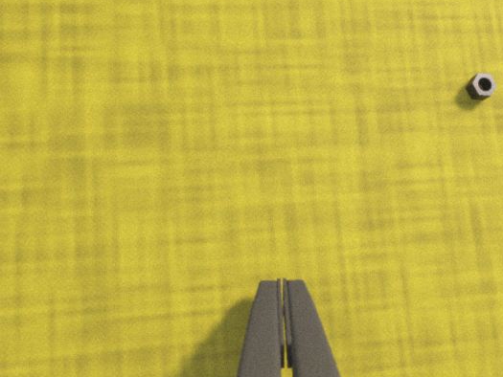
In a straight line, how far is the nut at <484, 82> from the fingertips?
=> 12.4cm.
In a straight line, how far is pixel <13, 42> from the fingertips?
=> 13.7cm.
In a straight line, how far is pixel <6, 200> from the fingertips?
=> 10.4cm.
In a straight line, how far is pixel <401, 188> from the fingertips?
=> 6.4cm.
